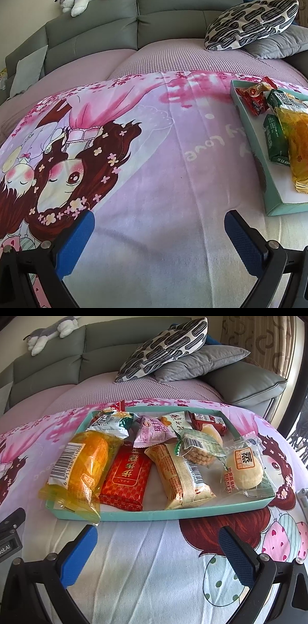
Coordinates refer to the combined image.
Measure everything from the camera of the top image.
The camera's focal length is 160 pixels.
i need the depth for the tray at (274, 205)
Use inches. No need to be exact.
Around 4 in.
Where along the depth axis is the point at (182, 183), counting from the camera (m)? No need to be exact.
Around 0.16 m.
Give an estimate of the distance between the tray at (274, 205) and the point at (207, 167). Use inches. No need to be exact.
Around 3 in.
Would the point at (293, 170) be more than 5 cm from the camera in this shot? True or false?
True.
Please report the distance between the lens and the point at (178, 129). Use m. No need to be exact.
Around 0.21 m.
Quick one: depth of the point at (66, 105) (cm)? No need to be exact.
Around 31 cm.
